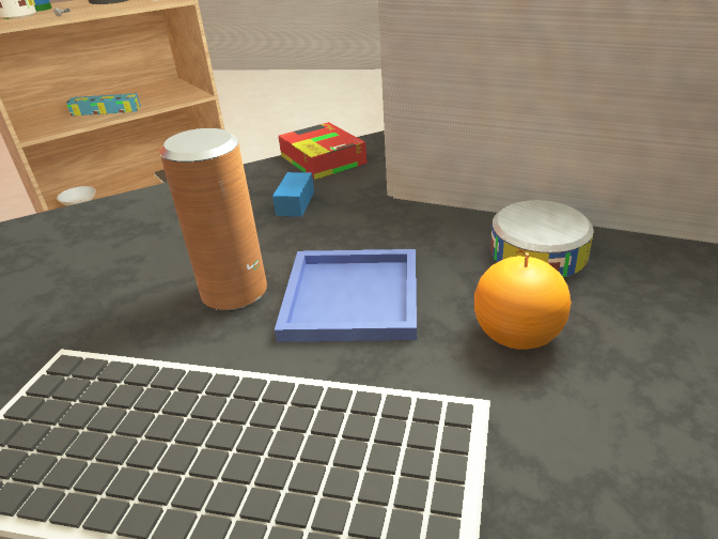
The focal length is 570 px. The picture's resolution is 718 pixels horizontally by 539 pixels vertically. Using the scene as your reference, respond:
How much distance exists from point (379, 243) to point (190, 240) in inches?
6.95

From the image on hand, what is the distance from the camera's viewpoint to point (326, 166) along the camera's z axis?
0.652 meters

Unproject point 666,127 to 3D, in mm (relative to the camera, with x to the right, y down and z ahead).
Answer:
(257, -119, 459)

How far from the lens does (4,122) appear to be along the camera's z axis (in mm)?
1477

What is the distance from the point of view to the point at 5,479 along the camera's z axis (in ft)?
1.084

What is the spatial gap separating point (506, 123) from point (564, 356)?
229 millimetres

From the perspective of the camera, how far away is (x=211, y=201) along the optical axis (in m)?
0.405

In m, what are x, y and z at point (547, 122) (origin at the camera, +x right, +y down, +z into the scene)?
(0.168, -0.131, 0.496)

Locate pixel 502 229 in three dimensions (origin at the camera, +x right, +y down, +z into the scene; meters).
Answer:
(0.121, -0.034, 0.471)

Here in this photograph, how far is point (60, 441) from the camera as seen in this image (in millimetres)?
346

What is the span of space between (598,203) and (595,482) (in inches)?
11.45

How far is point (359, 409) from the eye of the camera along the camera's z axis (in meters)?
0.346

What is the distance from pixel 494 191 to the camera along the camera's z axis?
554 mm

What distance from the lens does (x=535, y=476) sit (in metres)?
0.316

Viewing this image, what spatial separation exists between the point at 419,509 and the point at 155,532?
0.431ft

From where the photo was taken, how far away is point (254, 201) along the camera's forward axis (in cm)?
61.8

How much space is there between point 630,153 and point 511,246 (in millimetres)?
141
